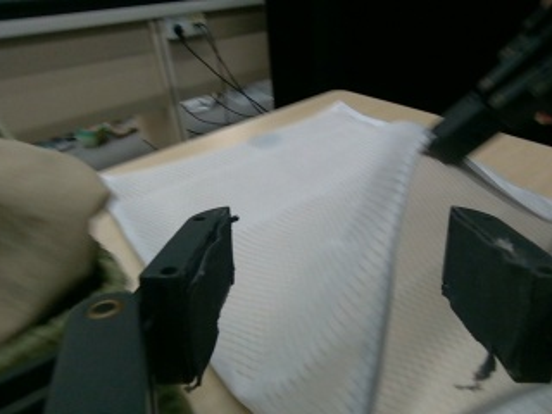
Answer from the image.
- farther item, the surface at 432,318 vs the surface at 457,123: The surface at 432,318
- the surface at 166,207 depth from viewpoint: 41.6 centimetres
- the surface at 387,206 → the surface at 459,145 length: 17.5 centimetres
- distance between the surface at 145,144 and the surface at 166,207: 184.4 centimetres
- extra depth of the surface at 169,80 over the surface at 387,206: 119.6 centimetres
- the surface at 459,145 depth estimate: 21.3 centimetres
